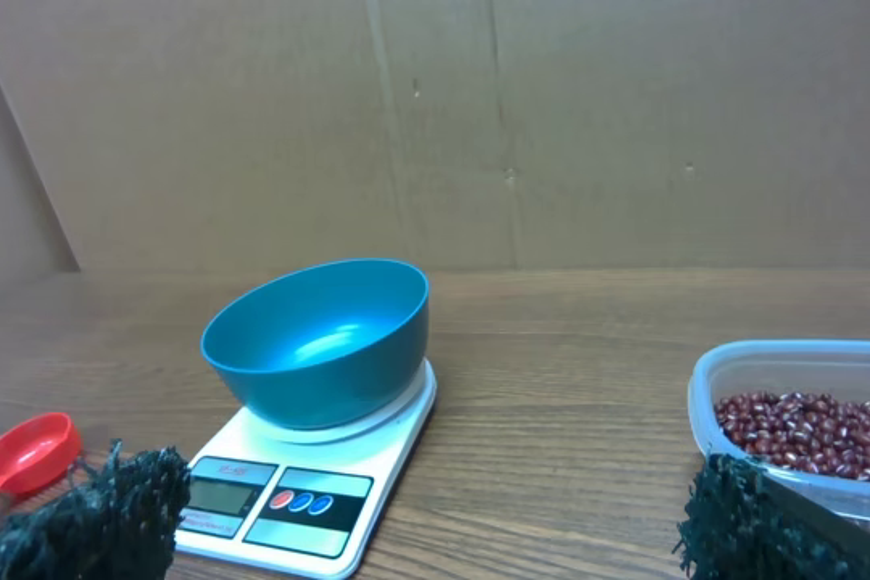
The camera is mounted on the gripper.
Find the distance between the blue bowl near 316,342 and the camera. I need it in mm. A rough figure will do. Just the number.
Answer: 458
Quick sanity check: is the dark red-brown beans near 835,435 closer than 600 millimeters to the end effector tips? (Y/N)
Answer: Y
Quick one: depth of the white scale near 279,500 in mm? A rough figure will do. Just the number.
Answer: 333
To grab the blue bowl near 316,342, do I steer left or right?
Answer: left
Lining up with the white scale near 279,500 — what's the left/right and up/down move for the gripper in mm? A rough figure will do. Just the number. Count right and down as positive.
Answer: (-106, 190)
